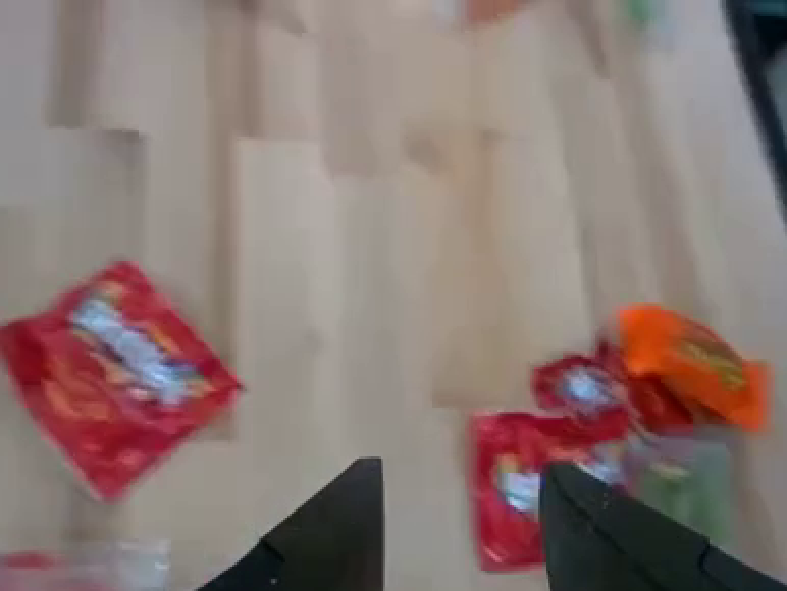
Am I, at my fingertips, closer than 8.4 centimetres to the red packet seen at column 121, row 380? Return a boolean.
false
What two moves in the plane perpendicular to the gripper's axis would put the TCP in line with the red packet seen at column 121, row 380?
12.9 centimetres left; 4.1 centimetres down
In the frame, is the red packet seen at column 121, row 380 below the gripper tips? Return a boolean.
false
